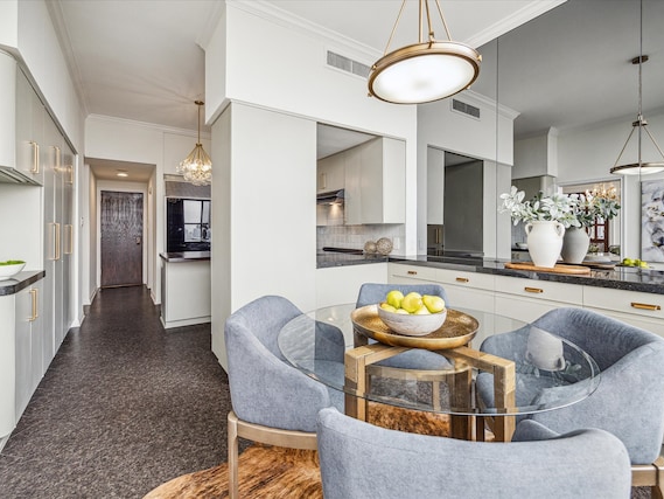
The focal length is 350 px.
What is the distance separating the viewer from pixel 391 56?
159cm

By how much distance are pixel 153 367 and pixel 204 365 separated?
0.45 metres

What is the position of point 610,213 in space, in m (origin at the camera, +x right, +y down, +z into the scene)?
(1.98, -0.26, 2.52)

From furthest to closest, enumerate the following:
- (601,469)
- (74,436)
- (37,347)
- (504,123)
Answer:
(504,123)
(37,347)
(74,436)
(601,469)

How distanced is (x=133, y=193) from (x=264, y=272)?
6.37 metres

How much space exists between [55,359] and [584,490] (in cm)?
410

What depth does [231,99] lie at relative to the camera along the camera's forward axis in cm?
270

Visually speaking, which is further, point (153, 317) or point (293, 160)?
point (153, 317)

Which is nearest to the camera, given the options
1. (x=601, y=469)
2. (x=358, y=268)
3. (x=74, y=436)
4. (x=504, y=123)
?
(x=601, y=469)

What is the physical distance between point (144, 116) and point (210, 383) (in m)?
4.40

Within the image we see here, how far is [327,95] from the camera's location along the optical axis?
3.26 m

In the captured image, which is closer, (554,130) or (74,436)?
(74,436)

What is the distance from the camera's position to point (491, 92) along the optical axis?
4.45 m

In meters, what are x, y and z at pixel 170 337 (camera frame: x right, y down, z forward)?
(-1.88, 1.02, 4.01)

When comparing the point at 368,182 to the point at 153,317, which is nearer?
the point at 368,182

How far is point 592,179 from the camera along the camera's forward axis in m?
3.19

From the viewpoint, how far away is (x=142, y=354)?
11.3 ft

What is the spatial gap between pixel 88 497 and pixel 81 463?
307 mm

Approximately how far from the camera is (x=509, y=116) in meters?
4.34

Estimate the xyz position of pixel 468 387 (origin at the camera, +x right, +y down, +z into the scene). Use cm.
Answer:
(46, 46, 117)

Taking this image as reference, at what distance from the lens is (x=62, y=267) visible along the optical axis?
137 inches

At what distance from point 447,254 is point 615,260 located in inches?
70.3

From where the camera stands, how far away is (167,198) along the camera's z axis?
5.91 metres
